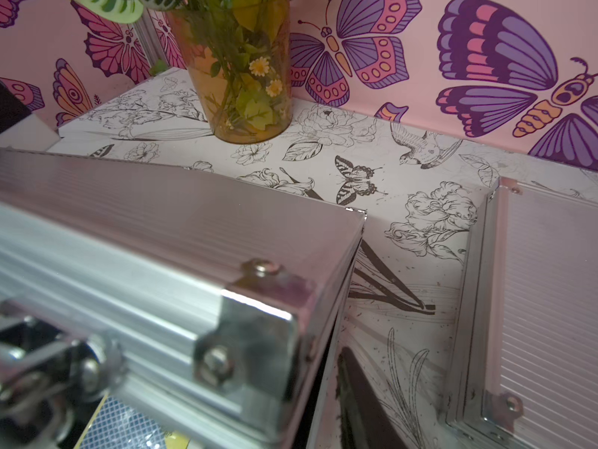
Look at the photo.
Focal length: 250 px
Q1. distance from camera to point column 143, row 124? I need it in centimetres. Answer in a sentence.
A1. That's 45.7 centimetres.

Q2. does point column 563, row 52 sit closer to the lens than point column 432, row 325 does
A2. no

Q3. At what distance from the camera does point column 394, row 90 appear? I need it in centimetres. Answer in a sentence.
A3. Point column 394, row 90 sits about 42.0 centimetres away.

Q4. I want to know how far point column 80, row 123 is from the camera. I need it in centimetres. Tell me briefly.
A4. Approximately 46.7 centimetres.

Q5. What's the range from the camera to point column 345, row 21? I need it in centimetres. Tell me briefly.
A5. Close to 39.4 centimetres.

Q6. What is the true 3D distance from point column 347, row 377 to point column 345, row 21? I need it in centimetres. Tell me briefly.
A6. Roughly 47.0 centimetres in a straight line.

